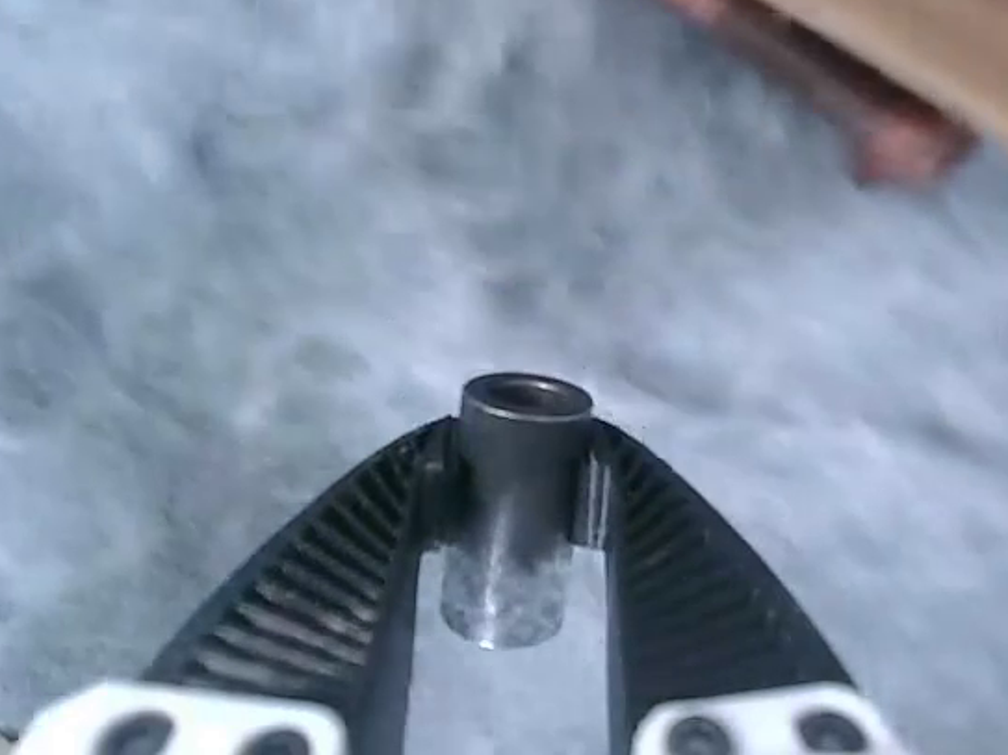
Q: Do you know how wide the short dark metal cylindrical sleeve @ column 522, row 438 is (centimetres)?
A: 1.5 centimetres
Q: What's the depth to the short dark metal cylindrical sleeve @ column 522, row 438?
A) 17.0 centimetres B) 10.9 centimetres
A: B
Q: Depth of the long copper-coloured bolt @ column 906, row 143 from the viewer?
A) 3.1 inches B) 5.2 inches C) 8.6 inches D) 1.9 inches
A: B
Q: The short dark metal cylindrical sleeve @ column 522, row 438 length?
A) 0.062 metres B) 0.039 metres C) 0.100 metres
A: B
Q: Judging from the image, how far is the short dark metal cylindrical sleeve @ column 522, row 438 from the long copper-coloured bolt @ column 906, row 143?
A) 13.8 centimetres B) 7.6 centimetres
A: B
